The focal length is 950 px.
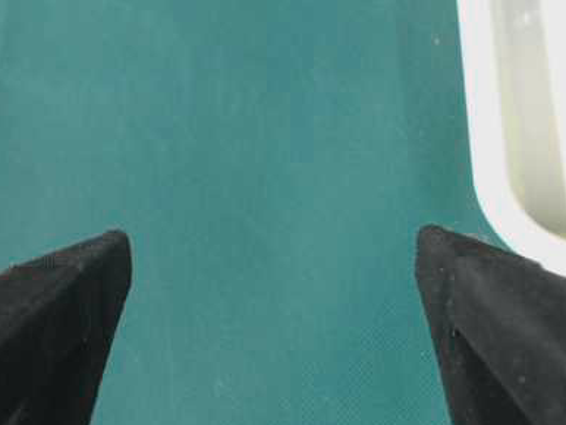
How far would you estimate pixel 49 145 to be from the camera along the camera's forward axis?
0.321m

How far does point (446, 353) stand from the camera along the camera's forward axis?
13.6 centimetres

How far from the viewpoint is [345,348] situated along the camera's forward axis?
301mm

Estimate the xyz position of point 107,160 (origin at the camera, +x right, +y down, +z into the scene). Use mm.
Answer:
(-59, -17, 320)

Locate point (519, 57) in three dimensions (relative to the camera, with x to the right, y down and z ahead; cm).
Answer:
(8.4, -5.5, 34.0)

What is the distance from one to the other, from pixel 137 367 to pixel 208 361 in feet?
0.073

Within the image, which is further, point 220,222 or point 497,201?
point 220,222

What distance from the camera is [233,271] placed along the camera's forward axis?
30.8 cm

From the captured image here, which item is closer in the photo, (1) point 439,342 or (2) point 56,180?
(1) point 439,342

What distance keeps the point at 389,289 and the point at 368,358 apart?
0.024 meters

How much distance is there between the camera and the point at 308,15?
34.4 cm

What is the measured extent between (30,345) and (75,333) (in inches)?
0.69

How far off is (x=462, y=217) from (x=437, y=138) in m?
0.030

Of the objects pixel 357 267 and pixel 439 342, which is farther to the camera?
pixel 357 267

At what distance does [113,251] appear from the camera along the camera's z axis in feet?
0.468

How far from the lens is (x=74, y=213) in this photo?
0.313 meters

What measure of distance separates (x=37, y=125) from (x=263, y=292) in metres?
0.096

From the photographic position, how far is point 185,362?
297 millimetres

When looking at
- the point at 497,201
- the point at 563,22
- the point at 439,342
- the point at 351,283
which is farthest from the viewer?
the point at 563,22

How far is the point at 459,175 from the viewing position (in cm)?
32.4

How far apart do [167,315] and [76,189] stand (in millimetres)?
53

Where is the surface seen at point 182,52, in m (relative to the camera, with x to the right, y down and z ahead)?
(-0.035, -0.056, 0.336)

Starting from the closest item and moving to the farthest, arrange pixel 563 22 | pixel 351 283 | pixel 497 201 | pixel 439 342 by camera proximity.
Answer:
pixel 439 342 < pixel 497 201 < pixel 351 283 < pixel 563 22
